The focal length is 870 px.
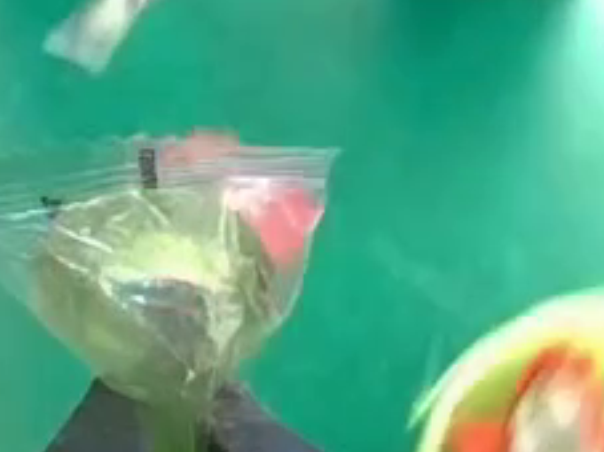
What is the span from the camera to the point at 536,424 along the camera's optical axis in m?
0.304

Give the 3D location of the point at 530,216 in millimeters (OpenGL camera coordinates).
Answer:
(105, 3, -449)

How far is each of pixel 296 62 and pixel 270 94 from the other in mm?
27

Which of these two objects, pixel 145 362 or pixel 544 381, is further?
pixel 544 381

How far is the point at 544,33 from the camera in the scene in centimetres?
51.1

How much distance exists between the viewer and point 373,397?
38.9 centimetres

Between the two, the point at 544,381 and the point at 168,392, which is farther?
the point at 544,381

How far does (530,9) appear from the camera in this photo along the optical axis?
519 mm

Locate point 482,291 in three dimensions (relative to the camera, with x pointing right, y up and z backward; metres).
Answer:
(0.080, -0.031, -0.424)

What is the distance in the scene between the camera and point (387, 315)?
1.347 ft

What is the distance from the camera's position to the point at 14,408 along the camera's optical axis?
0.359m

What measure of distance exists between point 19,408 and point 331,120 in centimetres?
21.5

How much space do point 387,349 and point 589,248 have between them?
4.43 inches

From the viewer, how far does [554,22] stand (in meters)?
0.515

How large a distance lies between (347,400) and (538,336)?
0.117m

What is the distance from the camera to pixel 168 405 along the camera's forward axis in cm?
9.6

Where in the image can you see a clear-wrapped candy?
(166, 264)

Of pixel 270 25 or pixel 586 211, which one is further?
pixel 270 25
